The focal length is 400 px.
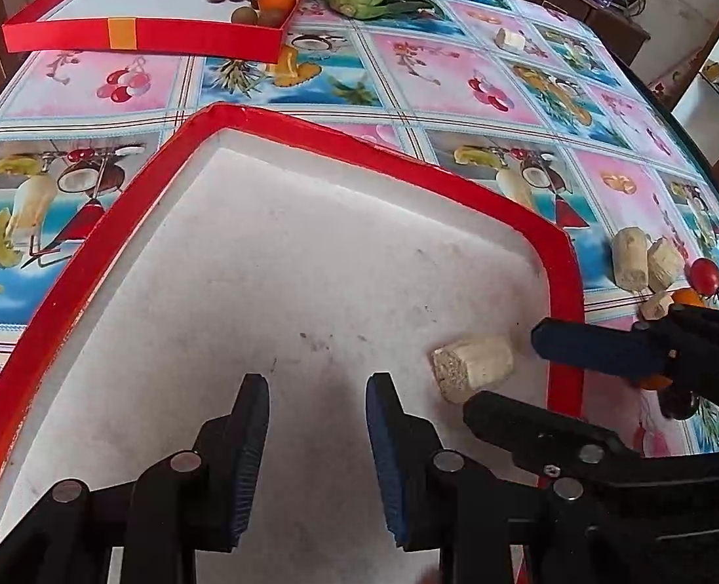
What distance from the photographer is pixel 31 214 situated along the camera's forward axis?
0.156 metres

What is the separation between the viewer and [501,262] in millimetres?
207

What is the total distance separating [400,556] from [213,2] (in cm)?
43.2

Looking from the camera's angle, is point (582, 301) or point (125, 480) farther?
point (582, 301)

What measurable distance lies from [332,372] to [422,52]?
305 mm

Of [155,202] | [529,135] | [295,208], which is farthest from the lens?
[529,135]

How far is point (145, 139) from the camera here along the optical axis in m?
0.200

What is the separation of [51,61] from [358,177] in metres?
0.270

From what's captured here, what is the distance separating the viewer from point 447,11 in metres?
0.404

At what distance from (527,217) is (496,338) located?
0.074 metres

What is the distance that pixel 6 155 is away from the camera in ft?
0.536

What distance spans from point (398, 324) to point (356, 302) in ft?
0.068

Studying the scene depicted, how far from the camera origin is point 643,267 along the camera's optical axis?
0.208 metres

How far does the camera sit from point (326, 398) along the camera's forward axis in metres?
0.150

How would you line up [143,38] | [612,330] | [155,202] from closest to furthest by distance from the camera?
[612,330]
[155,202]
[143,38]

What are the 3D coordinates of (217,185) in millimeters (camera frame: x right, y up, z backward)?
(-70, 53, -189)

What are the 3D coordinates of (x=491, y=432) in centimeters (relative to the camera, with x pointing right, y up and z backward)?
(4.5, -4.7, -12.4)

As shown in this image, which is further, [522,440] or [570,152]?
[570,152]

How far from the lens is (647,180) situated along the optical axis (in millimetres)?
314

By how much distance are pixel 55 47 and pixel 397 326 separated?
1.126 feet

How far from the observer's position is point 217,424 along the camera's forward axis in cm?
9.1

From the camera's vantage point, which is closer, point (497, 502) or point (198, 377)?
point (497, 502)

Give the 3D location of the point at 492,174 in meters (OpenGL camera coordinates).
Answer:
(0.088, 0.075, -0.246)
